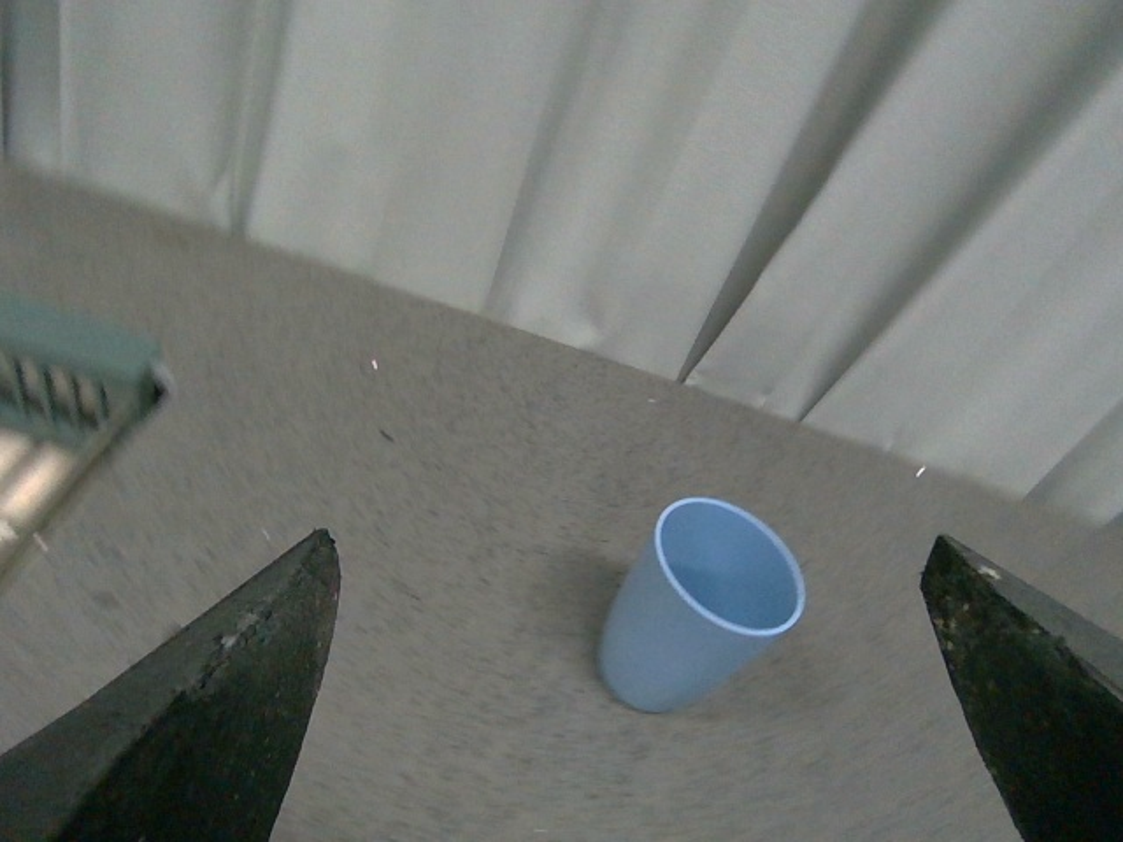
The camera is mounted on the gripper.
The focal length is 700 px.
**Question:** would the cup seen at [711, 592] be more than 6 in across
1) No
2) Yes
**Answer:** 1

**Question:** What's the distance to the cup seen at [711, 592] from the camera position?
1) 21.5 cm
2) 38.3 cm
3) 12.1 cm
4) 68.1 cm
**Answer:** 2

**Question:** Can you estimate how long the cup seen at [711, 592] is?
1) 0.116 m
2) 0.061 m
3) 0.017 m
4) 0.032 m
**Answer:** 1

